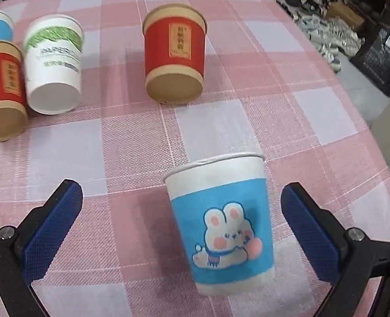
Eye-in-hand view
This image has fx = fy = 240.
how far is it the white paper cup near x=53, y=63 to the pink checked tablecloth near x=118, y=149
Approximately 9.7 cm.

How far back from the lens is the red cup near x=173, y=56?
Approximately 18.9 cm.

Is the blue bunny cup near x=222, y=219 more distant from the camera than 28 cm? Write 1 for yes and 0 for no.
0

Estimate the camera's range to the white paper cup near x=53, y=63.
Approximately 16.9 cm.

Which is closer to the camera if you compare the spot at pixel x=191, y=297 and the pink checked tablecloth near x=118, y=149?
The spot at pixel x=191, y=297.

Distance, the red cup near x=173, y=56 to the blue bunny cup near x=222, y=219?
Approximately 13.8 cm.

